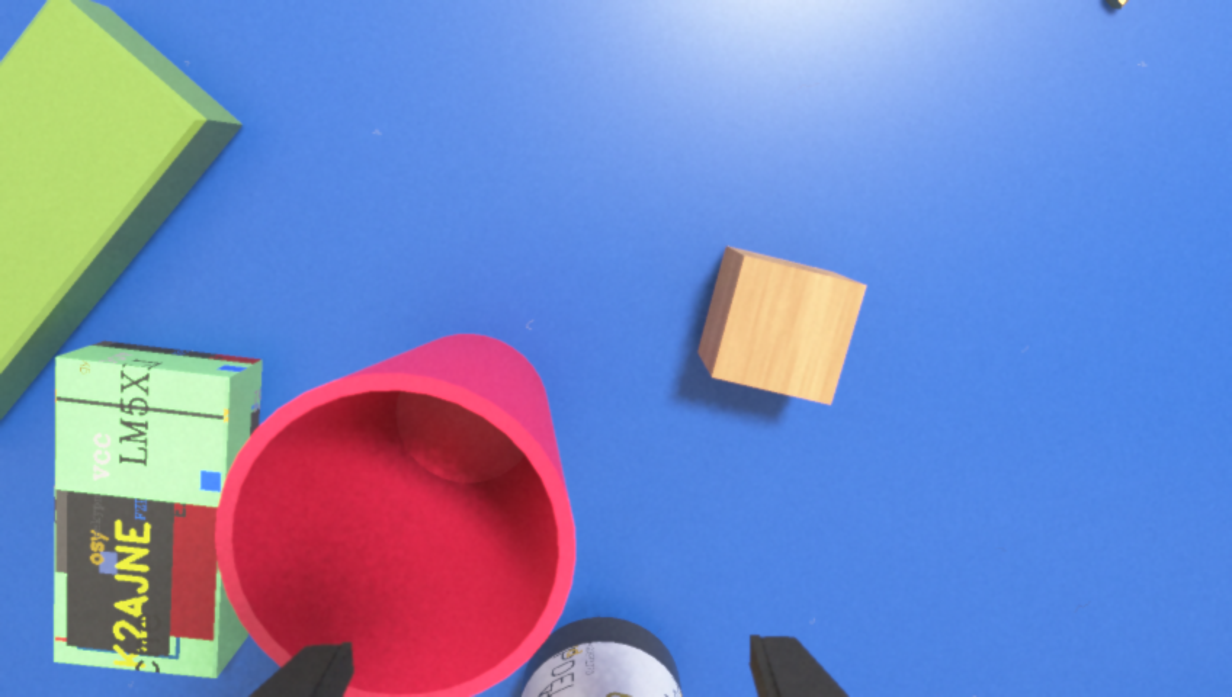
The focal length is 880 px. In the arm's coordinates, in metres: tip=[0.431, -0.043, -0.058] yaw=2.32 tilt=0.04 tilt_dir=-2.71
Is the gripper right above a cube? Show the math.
Cube: at (779, 325)
Where the gripper would land: (557, 588)
Offset right in the image ≈ 0.054 m
Offset up in the image ≈ 0.039 m
Image right, in the arm's axes = (cos(yaw), sin(yaw)) = (cos(2.32), sin(2.32)) = (-0.681, 0.732)
Image up, in the arm's axes = (-sin(yaw), cos(yaw)) = (-0.732, -0.681)
Move = offset right × image right + offset up × image up = 0.054 × (-0.681, 0.732) + 0.039 × (-0.732, -0.681) = (-0.065, 0.013) m
Target = tip + move = (0.431, -0.043) + (-0.065, 0.013) = (0.366, -0.030) m
Length of the move = √((-0.065)² + 0.013²) = 0.066 m
Lined up (within 0.02 m)? 0.066 ≥ 0.02, so no
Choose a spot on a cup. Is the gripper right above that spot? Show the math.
Cup: at (404, 522)
Where the gripper would land: (557, 588)
Offset right in the image ≈ -0.042 m
Offset up in the image ≈ -0.010 m (measured parallel to the ground, though from here the point appears above the landing spot)
Image right, in the arm's axes = (cos(yaw), sin(yaw)) = (cos(2.32), sin(2.32)) = (-0.681, 0.732)
Image up, in the arm's axes = (-sin(yaw), cos(yaw)) = (-0.732, -0.681)
Move = offset right × image right + offset up × image up = -0.042 × (-0.681, 0.732) + (-0.010) × (-0.732, -0.681) = (0.036, -0.024) m
Target = tip + move = (0.431, -0.043) + (0.036, -0.024) = (0.467, -0.067) m
Length of the move = √(0.036² + (-0.024)²) = 0.043 m
Lined up (within 0.02 m)? 0.043 ≥ 0.02, so no
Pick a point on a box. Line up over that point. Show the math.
Box: at (146, 504)
Where the gripper would land: (557, 588)
Offset right in the image ≈ -0.112 m
Offset up in the image ≈ -0.007 m (measured parallel to the ground, though from here the point appears above the landing spot)
Image right, in the arm's axes = (cos(yaw), sin(yaw)) = (cos(2.32), sin(2.32)) = (-0.681, 0.732)
Image up, in the arm's axes = (-sin(yaw), cos(yaw)) = (-0.732, -0.681)
Move = offset right × image right + offset up × image up = -0.112 × (-0.681, 0.732) + (-0.007) × (-0.732, -0.681) = (0.081, -0.077) m
Target = tip + move = (0.431, -0.043) + (0.081, -0.077) = (0.512, -0.120) m
Length of the move = √(0.081² + (-0.077)²) = 0.112 m
Lined up before moving (within 0.02 m)? 0.112 ≥ 0.02, so no
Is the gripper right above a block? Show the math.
Block: at (86, 170)
Where the gripper would land: (557, 588)
Offset right in the image ≈ -0.115 m
Offset up in the image ≈ 0.079 m
Image right, in the arm's axes = (cos(yaw), sin(yaw)) = (cos(2.32), sin(2.32)) = (-0.681, 0.732)
Image up, in the arm's axes = (-sin(yaw), cos(yaw)) = (-0.732, -0.681)
Move = offset right × image right + offset up × image up = -0.115 × (-0.681, 0.732) + 0.079 × (-0.732, -0.681) = (0.020, -0.138) m
Target = tip + move = (0.431, -0.043) + (0.020, -0.138) = (0.451, -0.181) m
Length of the move = √(0.020² + (-0.138)²) = 0.139 m
Lined up (within 0.02 m)? 0.139 ≥ 0.02, so no
